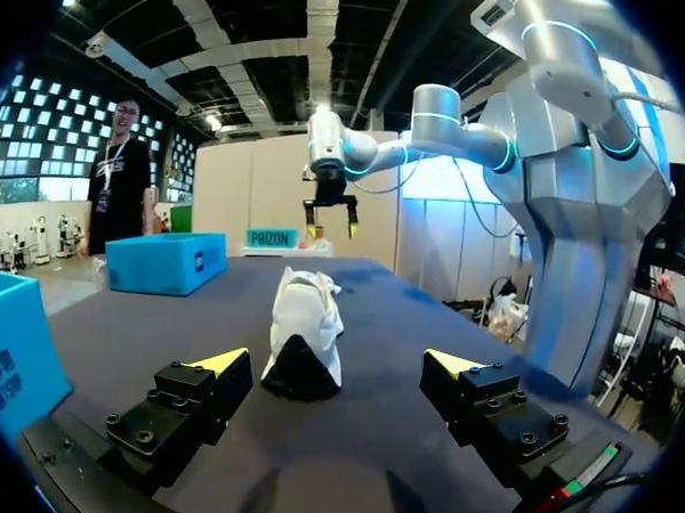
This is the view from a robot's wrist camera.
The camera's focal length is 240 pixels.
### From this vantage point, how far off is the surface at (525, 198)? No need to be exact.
50 centimeters

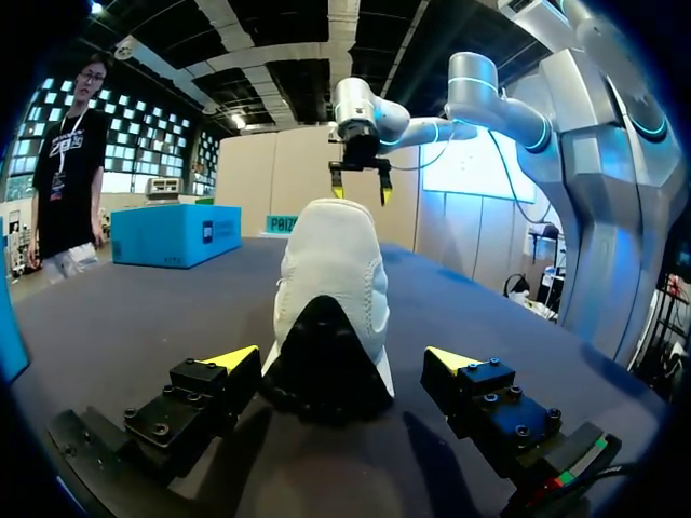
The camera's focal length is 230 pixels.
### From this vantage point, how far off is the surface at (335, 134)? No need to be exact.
48 centimeters

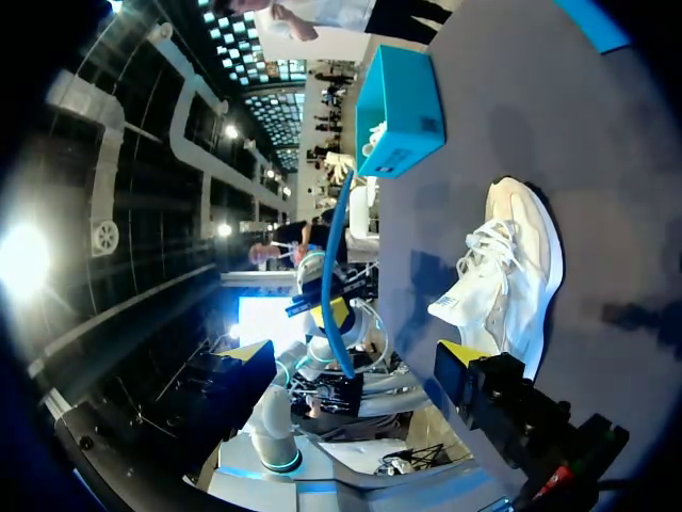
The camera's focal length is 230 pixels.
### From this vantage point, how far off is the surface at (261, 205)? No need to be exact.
726 centimeters

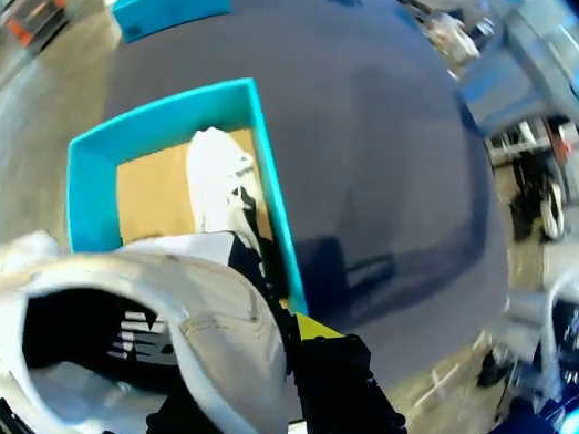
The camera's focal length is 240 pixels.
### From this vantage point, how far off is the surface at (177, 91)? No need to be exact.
40 centimeters

